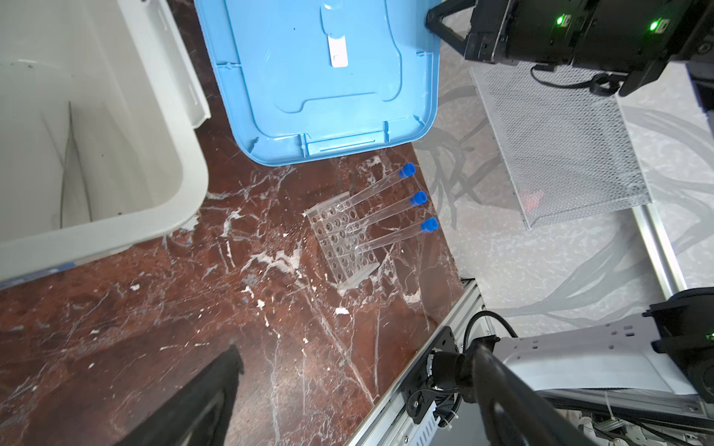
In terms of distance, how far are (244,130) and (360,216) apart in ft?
0.904

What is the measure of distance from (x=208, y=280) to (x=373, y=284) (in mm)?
271

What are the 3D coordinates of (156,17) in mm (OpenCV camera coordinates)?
(-143, -137, 179)

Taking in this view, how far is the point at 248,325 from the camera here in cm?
30.7

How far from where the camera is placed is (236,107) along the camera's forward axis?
0.243 meters

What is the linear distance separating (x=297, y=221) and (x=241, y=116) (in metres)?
0.172

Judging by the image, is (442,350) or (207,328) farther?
(442,350)

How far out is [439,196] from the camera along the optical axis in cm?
74.6

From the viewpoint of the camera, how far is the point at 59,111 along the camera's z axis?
238 mm

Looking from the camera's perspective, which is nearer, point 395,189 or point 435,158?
point 395,189

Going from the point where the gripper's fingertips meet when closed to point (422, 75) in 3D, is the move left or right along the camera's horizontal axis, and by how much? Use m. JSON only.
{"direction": "right", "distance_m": 0.084}

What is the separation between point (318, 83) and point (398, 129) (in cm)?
11.0

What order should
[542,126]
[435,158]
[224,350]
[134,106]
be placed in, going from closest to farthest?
1. [134,106]
2. [224,350]
3. [542,126]
4. [435,158]

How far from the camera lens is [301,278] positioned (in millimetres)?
369

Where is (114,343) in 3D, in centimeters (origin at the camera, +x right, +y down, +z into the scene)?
(-22.1, 10.4, 22.9)

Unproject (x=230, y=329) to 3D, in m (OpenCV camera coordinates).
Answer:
(-0.147, 0.117, 0.293)

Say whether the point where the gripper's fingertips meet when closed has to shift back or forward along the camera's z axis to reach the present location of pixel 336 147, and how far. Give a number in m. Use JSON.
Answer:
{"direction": "forward", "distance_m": 0.197}

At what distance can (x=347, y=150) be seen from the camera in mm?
297

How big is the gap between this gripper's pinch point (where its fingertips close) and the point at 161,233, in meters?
0.120

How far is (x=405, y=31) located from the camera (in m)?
0.293

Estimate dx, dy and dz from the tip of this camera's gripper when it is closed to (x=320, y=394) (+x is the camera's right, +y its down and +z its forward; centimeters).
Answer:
(-4.8, 17.1, 25.1)

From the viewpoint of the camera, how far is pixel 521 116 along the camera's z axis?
56.3 cm

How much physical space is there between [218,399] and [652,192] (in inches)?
28.71

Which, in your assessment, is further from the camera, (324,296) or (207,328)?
(324,296)

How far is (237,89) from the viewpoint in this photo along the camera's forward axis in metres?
0.240

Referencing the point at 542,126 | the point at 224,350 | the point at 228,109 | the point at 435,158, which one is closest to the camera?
the point at 228,109

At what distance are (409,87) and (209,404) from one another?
33.2cm
